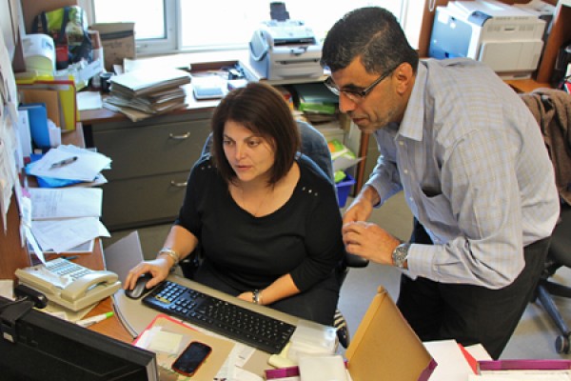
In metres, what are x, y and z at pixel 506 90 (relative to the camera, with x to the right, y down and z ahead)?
(0.54, -0.24, 1.31)

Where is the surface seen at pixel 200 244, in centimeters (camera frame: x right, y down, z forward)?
(-30, 19, 184)

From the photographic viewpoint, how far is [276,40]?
9.52 ft

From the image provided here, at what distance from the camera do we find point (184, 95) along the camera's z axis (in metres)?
2.76

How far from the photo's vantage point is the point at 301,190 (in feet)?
5.51

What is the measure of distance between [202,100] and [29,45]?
0.86m

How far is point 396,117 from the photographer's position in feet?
4.43

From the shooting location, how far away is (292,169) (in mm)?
1710

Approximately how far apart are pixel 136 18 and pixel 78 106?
0.88m

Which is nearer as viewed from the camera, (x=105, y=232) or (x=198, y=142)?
(x=105, y=232)

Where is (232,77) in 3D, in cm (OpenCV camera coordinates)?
(-31, -67, 314)

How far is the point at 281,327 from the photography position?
1334 mm

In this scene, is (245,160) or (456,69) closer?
(456,69)

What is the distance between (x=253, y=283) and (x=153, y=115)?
1272mm

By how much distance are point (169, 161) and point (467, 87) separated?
6.35ft

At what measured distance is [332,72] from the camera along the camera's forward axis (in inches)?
49.8

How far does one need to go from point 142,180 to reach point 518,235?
2142 millimetres

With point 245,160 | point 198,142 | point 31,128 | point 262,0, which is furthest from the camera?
point 262,0

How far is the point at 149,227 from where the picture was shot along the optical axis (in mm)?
3105

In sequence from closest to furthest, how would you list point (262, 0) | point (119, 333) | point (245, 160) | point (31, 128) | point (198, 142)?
point (119, 333) < point (245, 160) < point (31, 128) < point (198, 142) < point (262, 0)

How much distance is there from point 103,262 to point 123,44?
72.9 inches

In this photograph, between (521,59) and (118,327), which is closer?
(118,327)

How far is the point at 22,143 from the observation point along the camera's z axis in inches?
81.7
